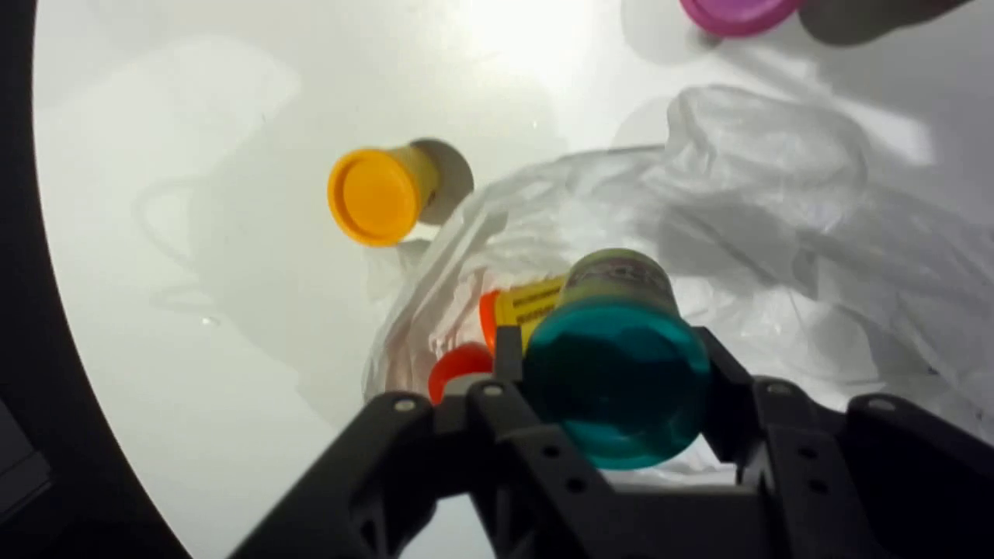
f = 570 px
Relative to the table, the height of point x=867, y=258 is 1.7 in.
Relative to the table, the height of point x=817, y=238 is 2.0 in.
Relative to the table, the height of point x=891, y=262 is 1.7 in.
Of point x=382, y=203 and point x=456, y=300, point x=382, y=203 is higher.
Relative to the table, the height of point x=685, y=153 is 1.9 in.
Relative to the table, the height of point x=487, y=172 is 0.0 in.
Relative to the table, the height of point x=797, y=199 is 1.8 in.
